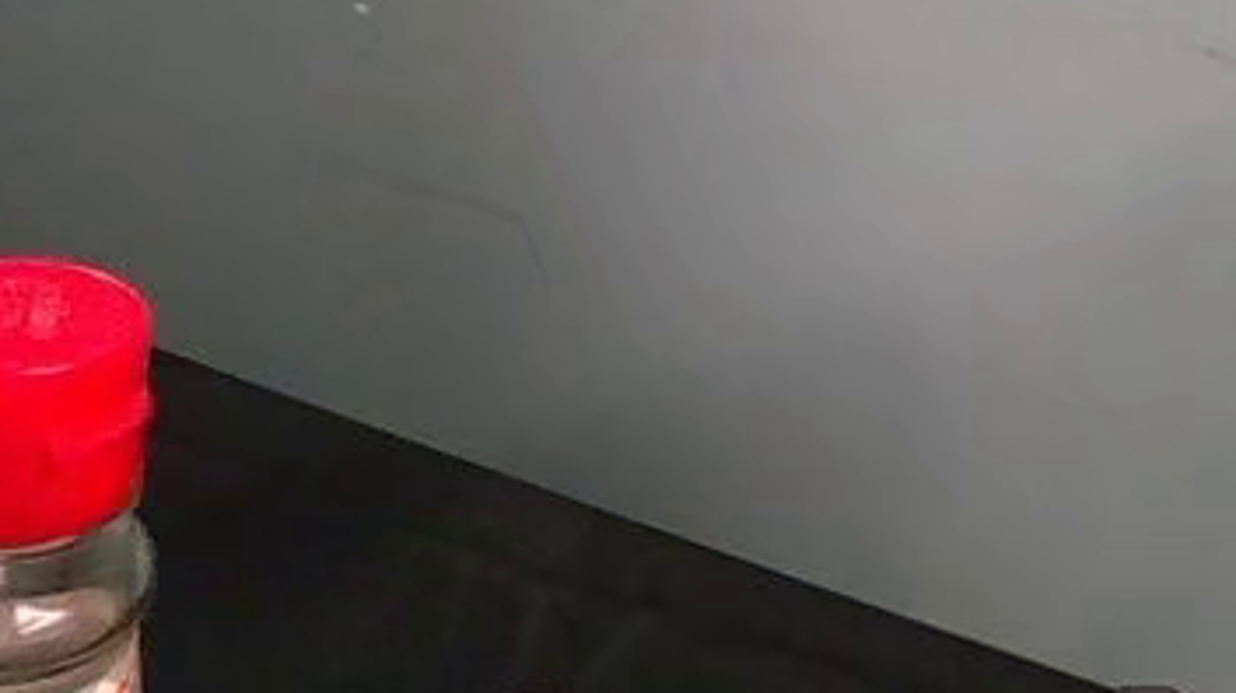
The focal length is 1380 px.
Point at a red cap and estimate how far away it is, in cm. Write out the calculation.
Pixel: (12, 365)
Opposite edges: (14, 260), (14, 544)
Size in the image = 544 − 260 = 284 px
True size ≈ 3.4 cm
Depth = focal length × true size / size in the image = 1380 × 3.4 / 284 = 16.5 cm
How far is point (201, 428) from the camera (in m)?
0.425
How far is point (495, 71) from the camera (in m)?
0.718
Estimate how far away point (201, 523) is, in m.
0.386
